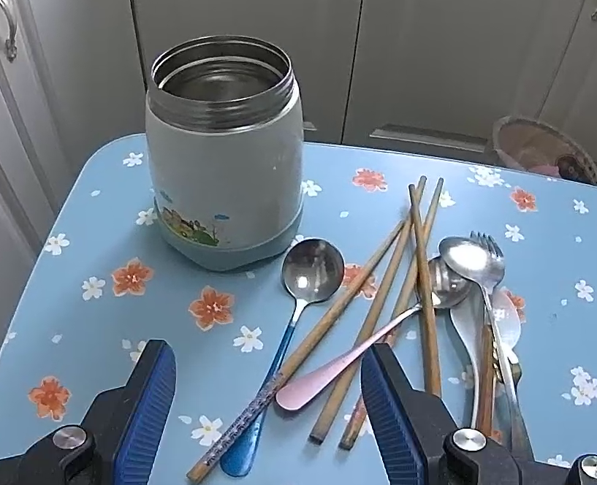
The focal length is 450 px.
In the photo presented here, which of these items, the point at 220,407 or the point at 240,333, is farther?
the point at 240,333

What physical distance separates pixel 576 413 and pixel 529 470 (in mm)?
246

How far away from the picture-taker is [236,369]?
265mm

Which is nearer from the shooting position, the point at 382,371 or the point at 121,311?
the point at 382,371

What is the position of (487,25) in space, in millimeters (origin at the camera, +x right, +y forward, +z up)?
(388, 777, 434)

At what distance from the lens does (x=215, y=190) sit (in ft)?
0.827

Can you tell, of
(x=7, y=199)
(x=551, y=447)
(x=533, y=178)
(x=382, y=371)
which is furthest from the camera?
(x=7, y=199)

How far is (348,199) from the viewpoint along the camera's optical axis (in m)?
0.360

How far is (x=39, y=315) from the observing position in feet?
0.895

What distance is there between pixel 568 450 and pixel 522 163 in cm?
83.8

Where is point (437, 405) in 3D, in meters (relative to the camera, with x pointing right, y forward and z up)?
(0.031, 0.092, -0.036)

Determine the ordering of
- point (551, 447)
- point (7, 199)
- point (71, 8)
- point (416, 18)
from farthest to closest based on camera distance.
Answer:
point (416, 18), point (71, 8), point (7, 199), point (551, 447)

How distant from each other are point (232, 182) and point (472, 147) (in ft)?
3.008

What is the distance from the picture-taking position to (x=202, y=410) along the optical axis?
0.809ft

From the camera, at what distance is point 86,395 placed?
24.3 centimetres

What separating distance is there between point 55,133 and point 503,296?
61.9 cm

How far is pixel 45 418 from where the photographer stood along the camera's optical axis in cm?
22.9

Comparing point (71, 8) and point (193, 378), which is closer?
point (193, 378)

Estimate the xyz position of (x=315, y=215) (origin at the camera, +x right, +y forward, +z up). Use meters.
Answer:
(0.013, 0.348, 0.021)

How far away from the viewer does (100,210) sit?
1.106 feet

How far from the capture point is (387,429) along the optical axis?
0.315 feet

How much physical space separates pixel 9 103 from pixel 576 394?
654mm

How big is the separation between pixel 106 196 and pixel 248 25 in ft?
2.055
